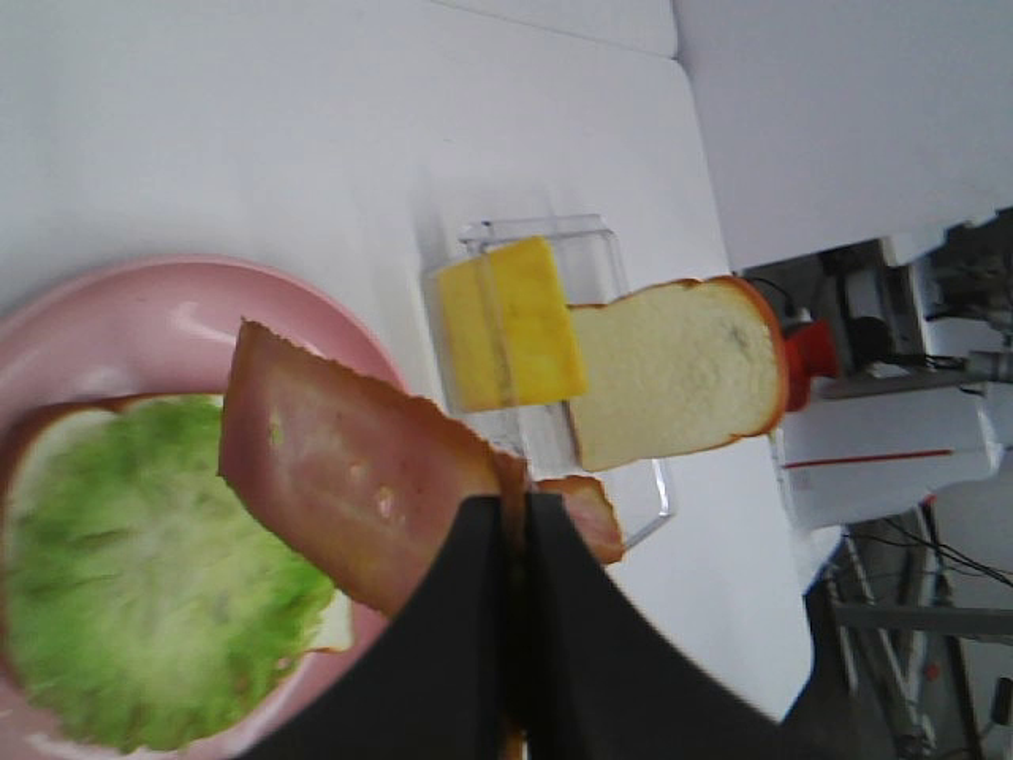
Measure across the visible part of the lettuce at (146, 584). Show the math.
Physical span ≈ 12.2 cm
Endpoints: (46, 425), (234, 724)
Span in pixels = √((234 - 46)² + (724 - 425)²) = 353 px
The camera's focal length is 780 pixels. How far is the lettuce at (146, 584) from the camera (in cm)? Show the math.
Distance from the camera = focal length × physical span / span in pixels = 780 × 12.2 / 353 = 27.0 cm
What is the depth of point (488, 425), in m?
0.408
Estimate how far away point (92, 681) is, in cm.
24.7
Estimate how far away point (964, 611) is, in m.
2.218
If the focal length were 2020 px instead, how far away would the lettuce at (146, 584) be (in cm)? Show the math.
Distance from the camera = focal length × physical span / span in pixels = 2020 × 12.2 / 353 = 69.8 cm
